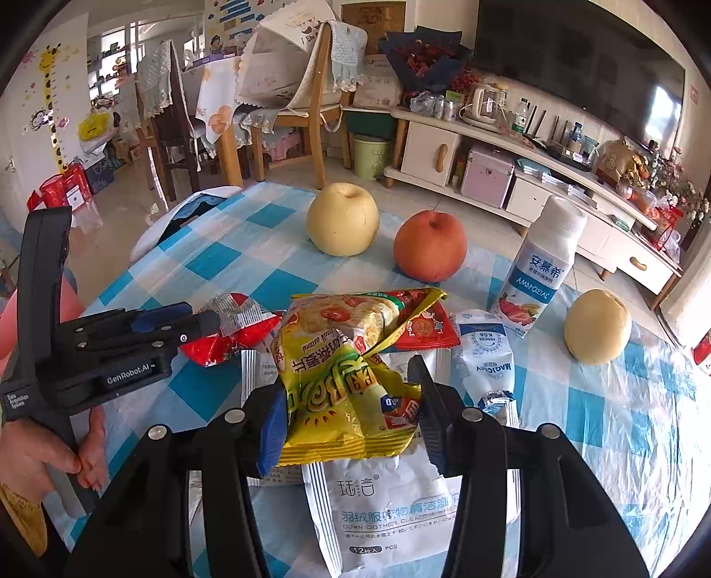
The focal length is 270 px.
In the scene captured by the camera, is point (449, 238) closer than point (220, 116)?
Yes

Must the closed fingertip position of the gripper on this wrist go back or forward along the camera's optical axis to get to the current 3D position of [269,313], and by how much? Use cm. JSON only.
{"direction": "forward", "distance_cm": 8.1}

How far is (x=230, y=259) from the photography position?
301 millimetres

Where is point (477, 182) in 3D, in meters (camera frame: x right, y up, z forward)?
(0.547, 0.507, 1.090)

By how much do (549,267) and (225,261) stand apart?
1.100 ft

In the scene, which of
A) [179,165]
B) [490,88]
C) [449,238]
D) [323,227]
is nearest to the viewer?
[449,238]

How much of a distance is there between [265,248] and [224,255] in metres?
0.053

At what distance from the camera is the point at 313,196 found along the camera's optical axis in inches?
16.17

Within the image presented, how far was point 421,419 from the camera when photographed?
93 mm

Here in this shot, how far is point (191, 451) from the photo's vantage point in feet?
0.198

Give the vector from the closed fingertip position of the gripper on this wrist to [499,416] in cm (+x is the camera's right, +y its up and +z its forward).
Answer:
(9.0, -4.2, 1.7)

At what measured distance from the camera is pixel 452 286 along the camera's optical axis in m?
0.287

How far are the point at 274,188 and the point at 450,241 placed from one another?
32.4cm

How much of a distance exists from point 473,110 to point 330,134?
3.100 ft

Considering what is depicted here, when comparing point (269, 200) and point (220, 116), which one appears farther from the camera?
point (220, 116)

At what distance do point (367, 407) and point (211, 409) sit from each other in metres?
0.155

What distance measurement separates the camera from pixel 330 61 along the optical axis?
0.876m

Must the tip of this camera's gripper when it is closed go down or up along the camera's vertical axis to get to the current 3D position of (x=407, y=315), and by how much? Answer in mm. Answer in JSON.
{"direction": "up", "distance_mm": 25}

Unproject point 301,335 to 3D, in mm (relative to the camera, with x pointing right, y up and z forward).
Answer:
(-24, -18, 116)

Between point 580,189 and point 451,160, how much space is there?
66.7cm

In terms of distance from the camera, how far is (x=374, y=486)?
0.122 meters

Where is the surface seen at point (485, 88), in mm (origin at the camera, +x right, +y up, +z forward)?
(574, 917, 862)

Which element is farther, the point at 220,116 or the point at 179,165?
the point at 179,165

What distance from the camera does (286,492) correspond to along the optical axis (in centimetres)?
14.5

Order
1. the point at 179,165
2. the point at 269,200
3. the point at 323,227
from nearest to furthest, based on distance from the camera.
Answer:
the point at 323,227, the point at 269,200, the point at 179,165

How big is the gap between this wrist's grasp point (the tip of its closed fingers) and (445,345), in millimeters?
110

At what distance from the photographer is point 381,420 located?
9.3 cm
